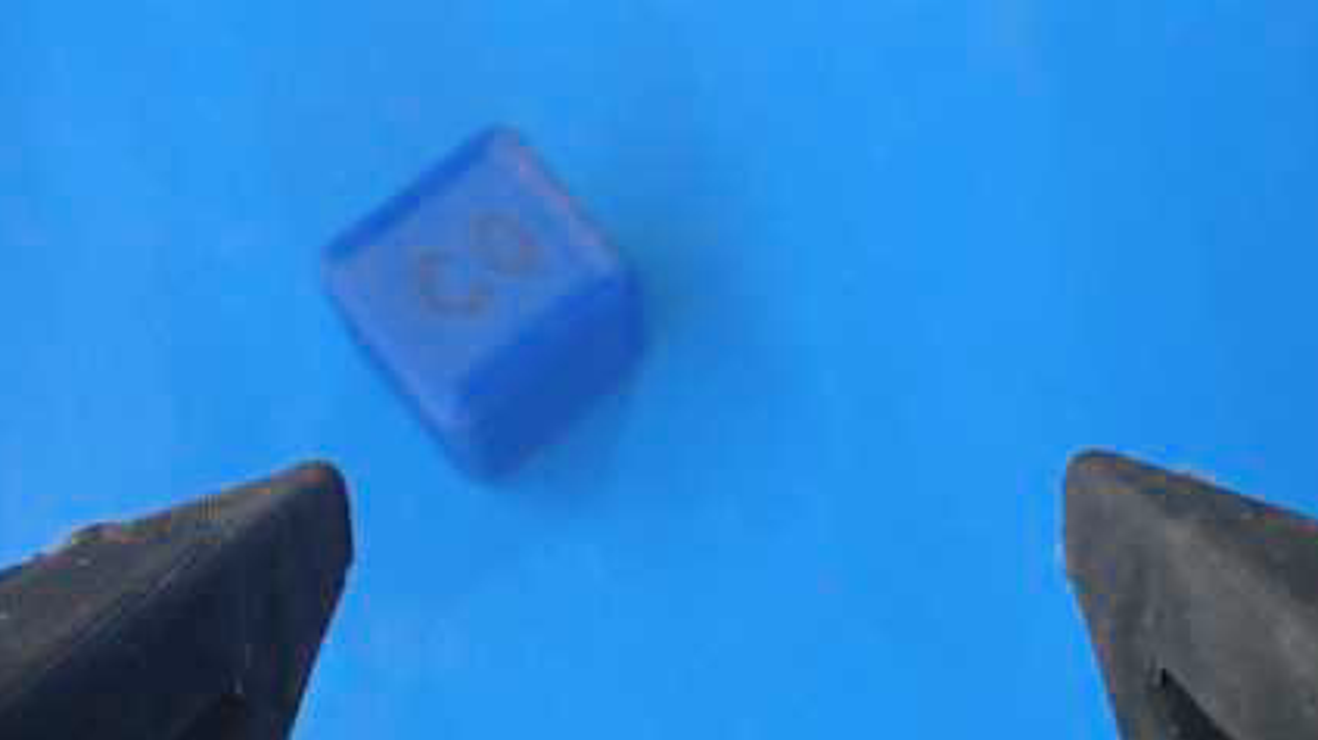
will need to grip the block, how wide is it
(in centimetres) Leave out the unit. 4.3
